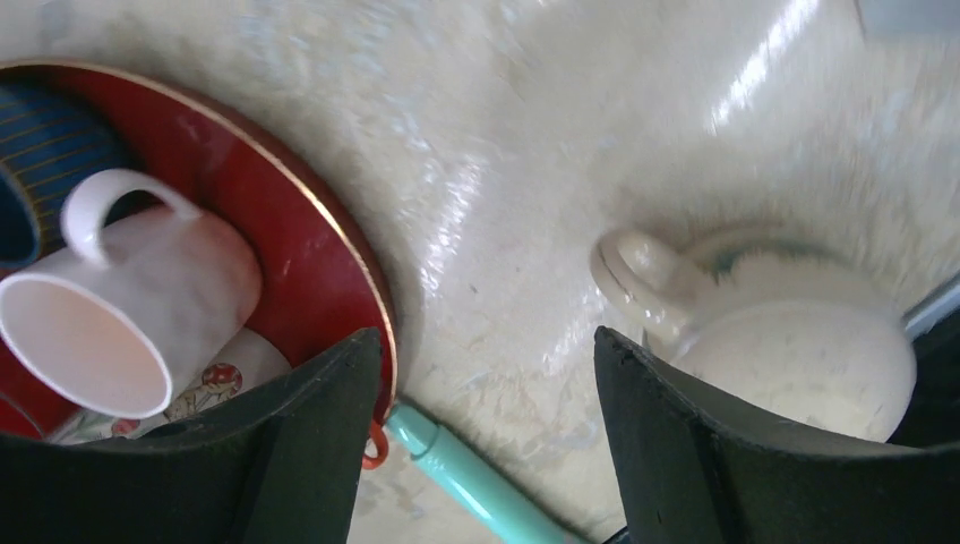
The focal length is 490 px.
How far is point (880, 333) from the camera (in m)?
0.17
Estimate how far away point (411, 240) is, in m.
0.27
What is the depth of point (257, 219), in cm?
27.8
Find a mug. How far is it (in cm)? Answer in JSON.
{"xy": [128, 306], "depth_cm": 21.1}
